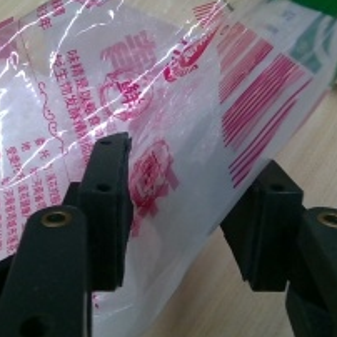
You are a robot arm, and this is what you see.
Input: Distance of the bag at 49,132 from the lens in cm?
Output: about 12.4cm
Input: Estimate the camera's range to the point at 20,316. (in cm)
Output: about 5.0cm
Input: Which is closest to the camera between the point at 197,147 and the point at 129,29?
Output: the point at 197,147
